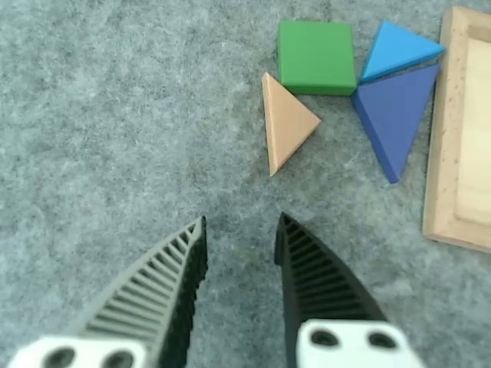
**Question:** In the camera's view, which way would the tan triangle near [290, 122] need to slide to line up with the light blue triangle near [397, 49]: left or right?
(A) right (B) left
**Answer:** (A)

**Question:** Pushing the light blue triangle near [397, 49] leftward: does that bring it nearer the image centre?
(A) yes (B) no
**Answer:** (A)

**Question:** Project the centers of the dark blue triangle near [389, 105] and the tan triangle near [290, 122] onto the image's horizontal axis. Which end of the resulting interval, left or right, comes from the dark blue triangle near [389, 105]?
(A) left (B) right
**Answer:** (B)

